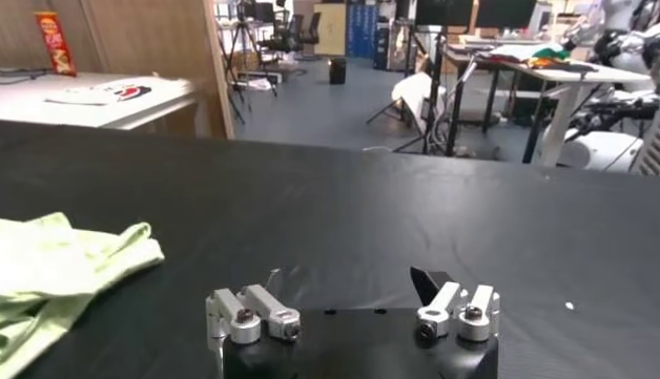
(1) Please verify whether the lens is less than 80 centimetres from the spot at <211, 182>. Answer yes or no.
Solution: Yes
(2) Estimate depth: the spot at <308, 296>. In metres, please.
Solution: 0.306 metres
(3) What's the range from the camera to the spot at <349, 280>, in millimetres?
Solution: 323 millimetres
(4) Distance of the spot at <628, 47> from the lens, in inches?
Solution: 75.6 inches
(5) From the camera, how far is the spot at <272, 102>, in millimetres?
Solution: 4183 millimetres
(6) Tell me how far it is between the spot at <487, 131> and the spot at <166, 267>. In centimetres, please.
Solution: 331.7 centimetres
